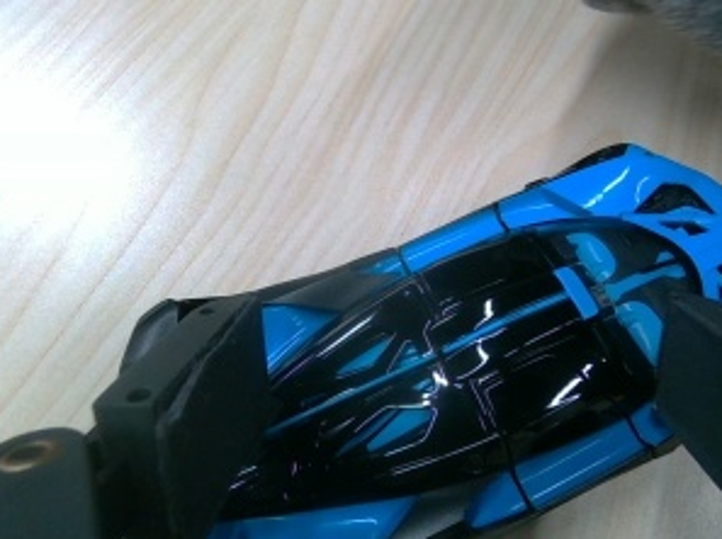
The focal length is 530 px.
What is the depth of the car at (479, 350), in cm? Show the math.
Physical size ≈ 5.7 cm
Endpoints: (430, 230), (545, 509)
Size in pixels = √((545 − 430)² + (509 − 230)²) = 302 px
Depth = focal length × physical size / size in pixels = 530 × 5.7 / 302 = 10.0 cm
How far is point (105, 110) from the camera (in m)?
0.177
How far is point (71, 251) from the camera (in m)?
0.153
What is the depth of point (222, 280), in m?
0.147
